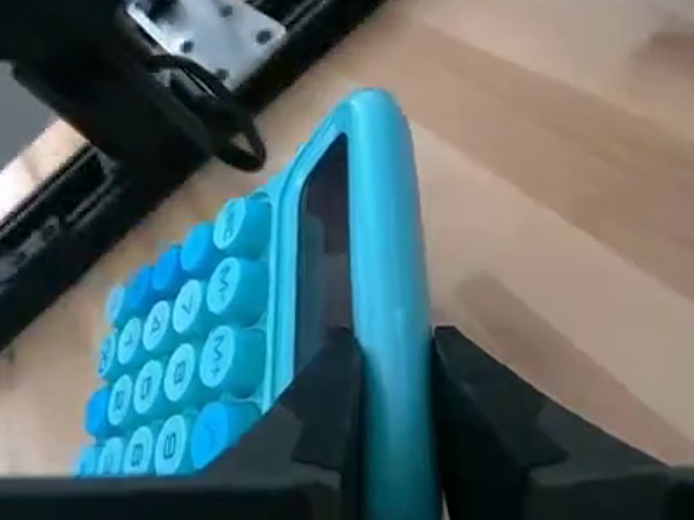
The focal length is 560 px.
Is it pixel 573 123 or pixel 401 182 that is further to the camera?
pixel 573 123

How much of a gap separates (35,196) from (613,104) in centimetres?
29.7

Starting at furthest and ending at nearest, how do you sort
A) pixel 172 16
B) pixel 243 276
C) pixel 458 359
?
pixel 172 16 > pixel 243 276 > pixel 458 359

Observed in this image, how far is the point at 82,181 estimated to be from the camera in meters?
0.306

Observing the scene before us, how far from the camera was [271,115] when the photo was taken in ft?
0.935

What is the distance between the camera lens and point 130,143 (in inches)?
10.71

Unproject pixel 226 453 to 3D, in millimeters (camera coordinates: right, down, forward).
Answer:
(-13, 21, 61)

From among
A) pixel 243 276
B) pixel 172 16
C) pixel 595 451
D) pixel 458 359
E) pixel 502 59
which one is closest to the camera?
pixel 595 451

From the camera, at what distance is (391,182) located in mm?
107

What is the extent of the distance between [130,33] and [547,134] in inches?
7.14

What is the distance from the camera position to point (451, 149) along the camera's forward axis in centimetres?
21.6

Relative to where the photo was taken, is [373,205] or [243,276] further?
[243,276]

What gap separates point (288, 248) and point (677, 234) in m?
0.110

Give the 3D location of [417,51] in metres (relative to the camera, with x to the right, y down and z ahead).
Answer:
(0.032, -0.095, 0.256)

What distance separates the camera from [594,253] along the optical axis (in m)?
0.167

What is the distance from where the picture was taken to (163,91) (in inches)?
10.06

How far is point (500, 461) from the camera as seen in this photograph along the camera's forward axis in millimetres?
66

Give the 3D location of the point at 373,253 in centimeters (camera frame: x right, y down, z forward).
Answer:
(0.5, -0.1, 9.9)

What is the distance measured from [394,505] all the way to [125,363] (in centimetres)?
13.6

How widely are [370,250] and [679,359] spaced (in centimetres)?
9.5

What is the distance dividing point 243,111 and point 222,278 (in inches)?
5.64

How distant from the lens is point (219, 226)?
0.168 meters

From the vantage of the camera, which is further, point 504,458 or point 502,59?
point 502,59
